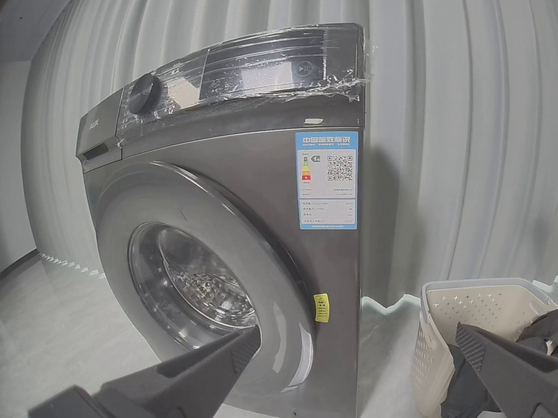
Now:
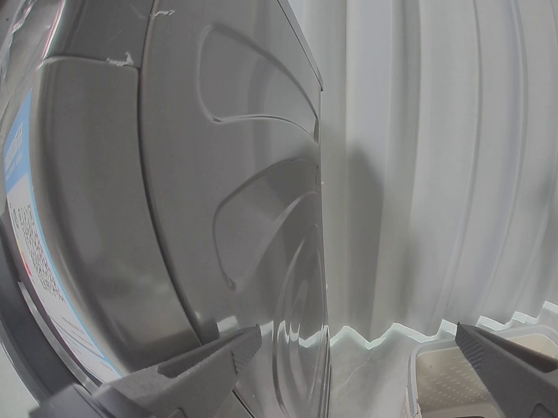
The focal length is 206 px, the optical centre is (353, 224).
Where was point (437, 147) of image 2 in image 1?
[437, 151]
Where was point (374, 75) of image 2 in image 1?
[393, 98]
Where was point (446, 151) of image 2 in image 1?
[445, 154]
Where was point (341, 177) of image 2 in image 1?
[367, 173]
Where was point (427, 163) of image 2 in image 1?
[430, 163]
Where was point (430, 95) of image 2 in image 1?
[433, 112]
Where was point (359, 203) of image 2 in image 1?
[380, 193]
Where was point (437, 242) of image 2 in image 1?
[438, 223]
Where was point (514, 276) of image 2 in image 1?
[503, 254]
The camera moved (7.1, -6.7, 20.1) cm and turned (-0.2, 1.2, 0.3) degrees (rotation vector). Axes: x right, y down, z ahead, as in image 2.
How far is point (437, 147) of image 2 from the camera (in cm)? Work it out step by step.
Same point in image 1: (437, 151)
Lens distortion: too large to triangulate
Estimated depth ≈ 55.8 cm
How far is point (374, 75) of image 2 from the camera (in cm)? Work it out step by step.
Same point in image 1: (393, 98)
Lens distortion: too large to triangulate
Estimated depth ≈ 46.1 cm
